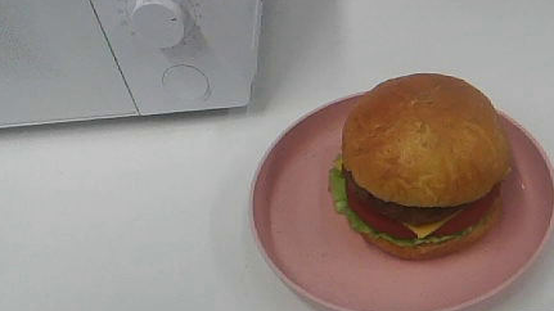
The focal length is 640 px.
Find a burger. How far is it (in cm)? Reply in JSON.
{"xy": [422, 166], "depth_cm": 36.8}
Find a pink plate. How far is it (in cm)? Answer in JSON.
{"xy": [351, 279], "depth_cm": 42.0}
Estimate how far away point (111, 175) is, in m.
0.513
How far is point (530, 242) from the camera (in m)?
0.417
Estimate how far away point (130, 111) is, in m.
0.530
